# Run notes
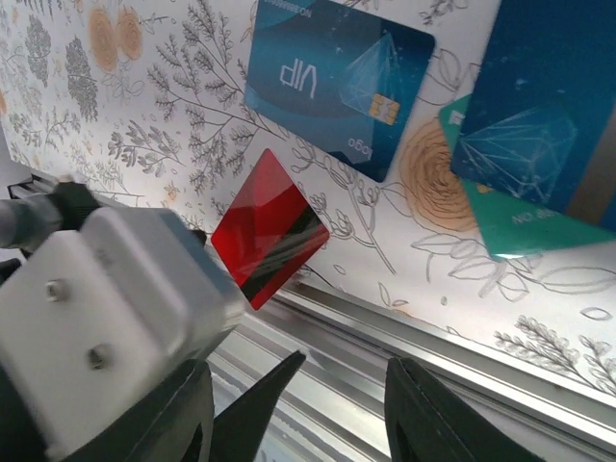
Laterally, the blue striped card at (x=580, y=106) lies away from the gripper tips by 0.07 m to the right.
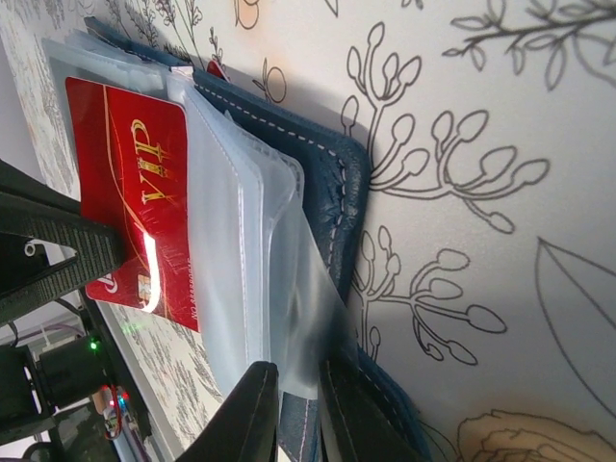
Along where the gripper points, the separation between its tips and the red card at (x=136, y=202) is 0.05 m.
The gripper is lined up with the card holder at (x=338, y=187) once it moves 0.01 m to the right and 0.05 m up.
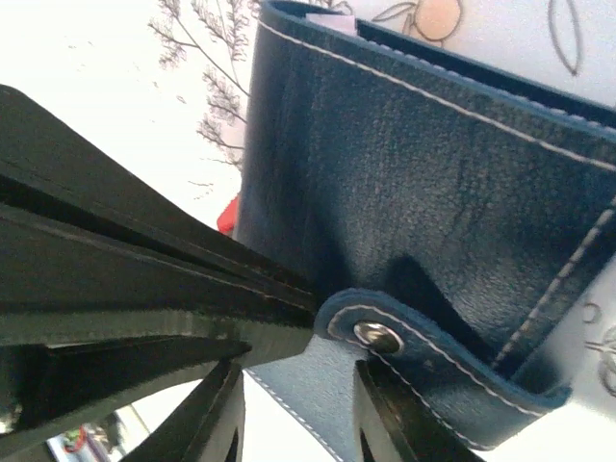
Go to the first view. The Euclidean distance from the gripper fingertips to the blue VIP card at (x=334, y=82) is 0.12 m.
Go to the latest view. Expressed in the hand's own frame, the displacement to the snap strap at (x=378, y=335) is 0.01 m to the right, 0.02 m up and 0.01 m back.
